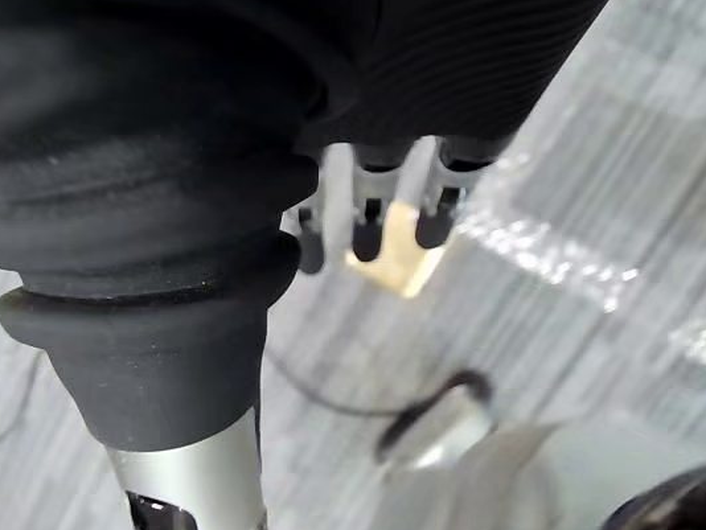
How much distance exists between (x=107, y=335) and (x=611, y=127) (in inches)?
24.33

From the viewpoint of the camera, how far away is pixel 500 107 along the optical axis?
0.094 m

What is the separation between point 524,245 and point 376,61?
51.7 centimetres

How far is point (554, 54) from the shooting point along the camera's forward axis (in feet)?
0.265

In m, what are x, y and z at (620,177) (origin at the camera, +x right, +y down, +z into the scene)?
(0.326, -0.105, 0.524)

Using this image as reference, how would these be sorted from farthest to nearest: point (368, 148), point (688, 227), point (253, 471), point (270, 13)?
point (688, 227) → point (368, 148) → point (253, 471) → point (270, 13)

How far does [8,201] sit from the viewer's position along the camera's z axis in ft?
0.144

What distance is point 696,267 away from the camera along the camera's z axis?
0.502 m

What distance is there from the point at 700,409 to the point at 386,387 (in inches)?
14.40

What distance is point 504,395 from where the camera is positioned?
51.7 centimetres

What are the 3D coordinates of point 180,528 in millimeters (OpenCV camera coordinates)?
(-31, 47, 64)

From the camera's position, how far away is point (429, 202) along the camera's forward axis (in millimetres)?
168

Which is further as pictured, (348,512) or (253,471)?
(348,512)

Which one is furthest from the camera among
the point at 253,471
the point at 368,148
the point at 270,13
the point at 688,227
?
the point at 688,227

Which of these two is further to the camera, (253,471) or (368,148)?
(368,148)

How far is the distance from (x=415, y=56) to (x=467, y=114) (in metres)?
0.028

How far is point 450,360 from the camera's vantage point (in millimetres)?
535

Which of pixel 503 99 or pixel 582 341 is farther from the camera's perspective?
pixel 582 341

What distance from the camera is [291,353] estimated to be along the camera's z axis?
575 millimetres

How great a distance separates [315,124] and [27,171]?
4.9cm

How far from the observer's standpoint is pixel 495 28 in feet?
0.227

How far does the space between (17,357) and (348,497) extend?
2.078 feet

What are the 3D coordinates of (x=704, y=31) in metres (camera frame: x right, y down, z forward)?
(0.418, -0.278, 0.518)
